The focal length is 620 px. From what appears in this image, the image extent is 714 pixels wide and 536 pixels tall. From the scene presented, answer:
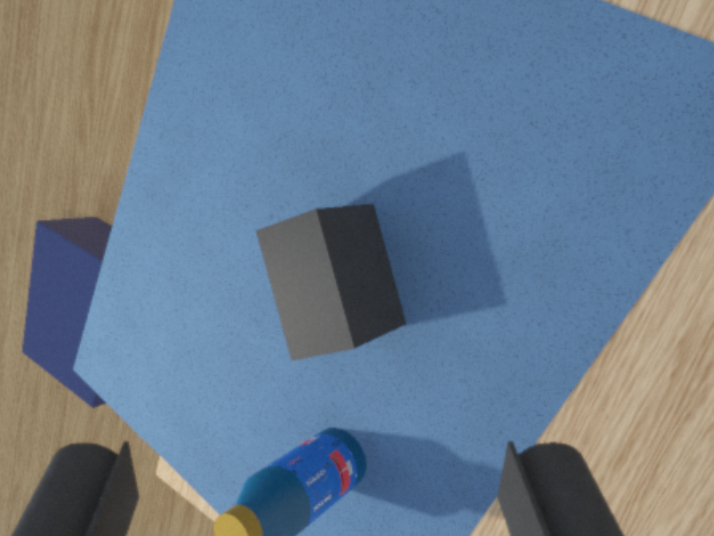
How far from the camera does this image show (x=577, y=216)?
384 mm

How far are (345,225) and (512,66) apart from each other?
143 millimetres

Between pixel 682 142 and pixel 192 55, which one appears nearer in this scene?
pixel 682 142

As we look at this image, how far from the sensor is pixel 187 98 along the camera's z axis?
0.53 meters

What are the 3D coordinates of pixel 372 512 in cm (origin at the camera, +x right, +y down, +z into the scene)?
(1.2, 19.6, 48.8)

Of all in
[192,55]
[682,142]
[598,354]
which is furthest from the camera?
[192,55]

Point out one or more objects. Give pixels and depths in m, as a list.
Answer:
- block (330, 279): 0.388 m
- bottle (292, 492): 0.408 m

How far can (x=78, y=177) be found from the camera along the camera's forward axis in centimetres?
195.4

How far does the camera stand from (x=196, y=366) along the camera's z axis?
0.57 meters

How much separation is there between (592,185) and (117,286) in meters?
0.45

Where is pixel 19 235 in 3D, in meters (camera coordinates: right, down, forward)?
(-1.216, -0.117, 2.164)

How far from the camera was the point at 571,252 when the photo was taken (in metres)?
0.39

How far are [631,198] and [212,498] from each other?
1.475 feet

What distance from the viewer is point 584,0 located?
0.37 meters

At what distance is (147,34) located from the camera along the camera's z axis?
1.72 m

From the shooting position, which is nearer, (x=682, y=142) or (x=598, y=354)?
(x=682, y=142)

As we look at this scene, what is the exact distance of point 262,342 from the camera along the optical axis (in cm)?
52.3

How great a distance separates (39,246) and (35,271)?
0.08 meters
